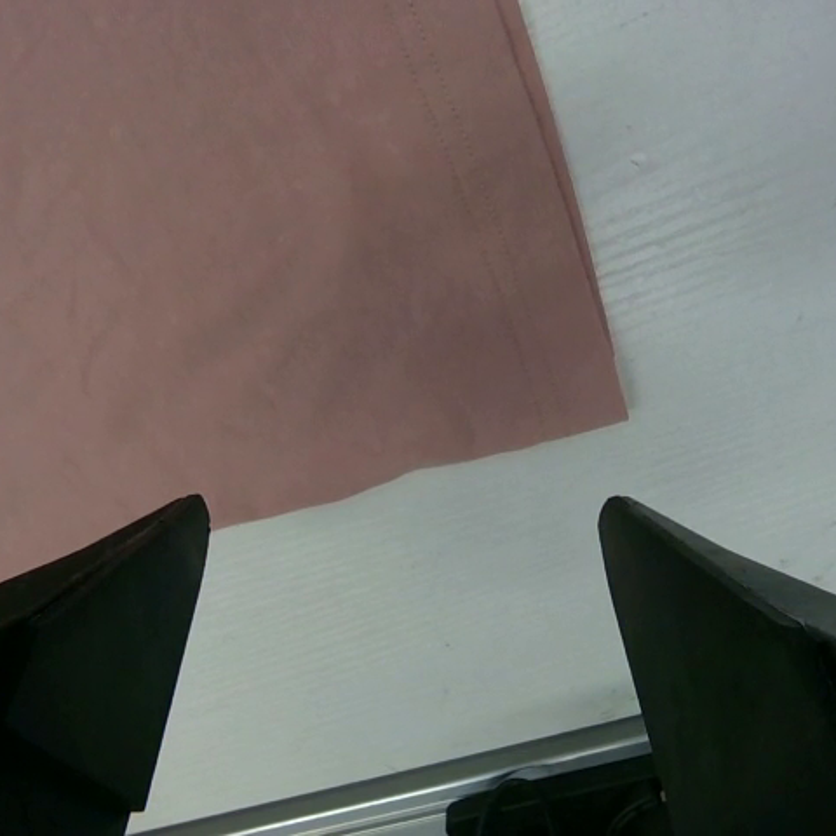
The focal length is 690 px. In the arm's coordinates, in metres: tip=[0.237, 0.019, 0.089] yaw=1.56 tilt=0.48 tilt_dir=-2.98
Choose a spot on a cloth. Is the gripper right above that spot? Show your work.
Cloth: at (246, 253)
Where the gripper would land: (427, 387)
Offset right in the image: about -0.055 m
Offset up in the image: about 0.042 m
Image right, in the arm's axes = (cos(yaw), sin(yaw)) = (cos(1.56), sin(1.56)) = (0.011, 1.000)
Image up, in the arm's axes = (-sin(yaw), cos(yaw)) = (-1.000, 0.011)
Move = offset right * image right + offset up * image up = -0.055 * (0.011, 1.000) + 0.042 * (-1.000, 0.011) = (-0.043, -0.055) m
New position = tip + move = (0.237, 0.019) + (-0.043, -0.055) = (0.194, -0.036) m
Distance to move = sqrt((-0.043)^2 + (-0.055)^2) = 0.070 m
Lined up (within 0.02 m)? 0.070 >= 0.02, so no
